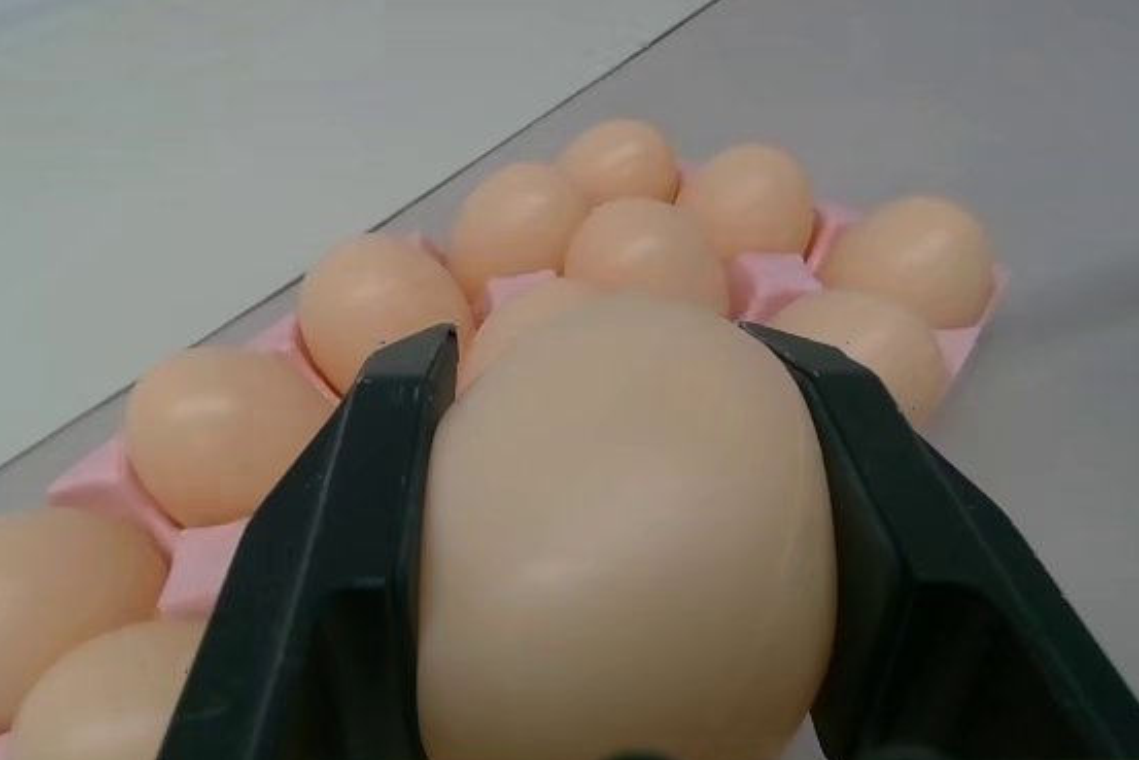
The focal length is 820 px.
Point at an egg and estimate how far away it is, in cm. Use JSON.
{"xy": [618, 538], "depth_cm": 6.2}
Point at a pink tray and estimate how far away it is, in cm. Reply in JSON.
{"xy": [116, 487], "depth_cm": 16.2}
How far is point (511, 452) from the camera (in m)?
0.07
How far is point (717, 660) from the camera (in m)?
0.06
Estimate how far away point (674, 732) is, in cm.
6.2
